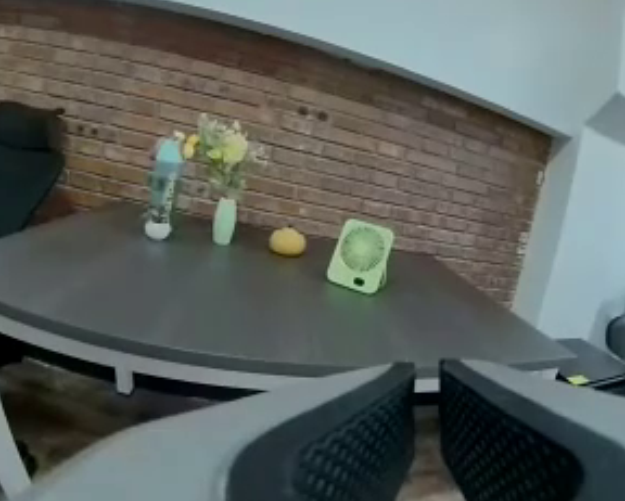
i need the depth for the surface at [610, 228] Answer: 1.136 m
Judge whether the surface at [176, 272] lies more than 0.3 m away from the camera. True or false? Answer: true
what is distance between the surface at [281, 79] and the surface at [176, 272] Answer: 0.787 m
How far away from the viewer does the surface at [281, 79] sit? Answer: 1.134 m
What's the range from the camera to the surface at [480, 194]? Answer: 1.267 m
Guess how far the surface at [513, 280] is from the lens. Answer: 1.377 m
